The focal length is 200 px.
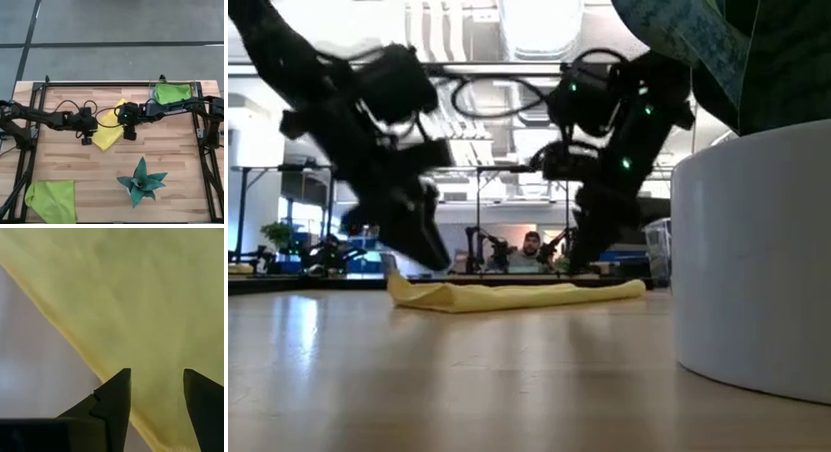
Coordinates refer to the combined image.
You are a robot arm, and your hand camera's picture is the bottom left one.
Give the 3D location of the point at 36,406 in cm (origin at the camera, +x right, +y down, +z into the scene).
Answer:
(-5.8, 5.2, 16.5)

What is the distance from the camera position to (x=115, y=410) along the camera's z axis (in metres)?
0.068

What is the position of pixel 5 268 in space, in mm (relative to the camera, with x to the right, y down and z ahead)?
(-107, -73, 221)

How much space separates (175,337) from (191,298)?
0.033 meters

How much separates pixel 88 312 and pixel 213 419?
12.8cm

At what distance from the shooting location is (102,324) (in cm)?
16.4

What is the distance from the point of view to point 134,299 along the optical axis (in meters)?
0.160

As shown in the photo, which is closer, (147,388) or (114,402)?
(114,402)

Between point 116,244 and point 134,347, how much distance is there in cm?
9.7

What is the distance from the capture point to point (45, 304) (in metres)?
0.190

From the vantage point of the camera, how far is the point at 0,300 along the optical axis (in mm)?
211

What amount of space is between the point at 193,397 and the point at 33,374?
0.436 ft

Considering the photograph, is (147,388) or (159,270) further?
(159,270)

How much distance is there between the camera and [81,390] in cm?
15.5

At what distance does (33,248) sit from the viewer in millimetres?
216

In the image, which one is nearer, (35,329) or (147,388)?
(147,388)

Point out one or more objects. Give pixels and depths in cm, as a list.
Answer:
- yellow weave (175,309): 14.6 cm

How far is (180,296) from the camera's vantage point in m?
0.147
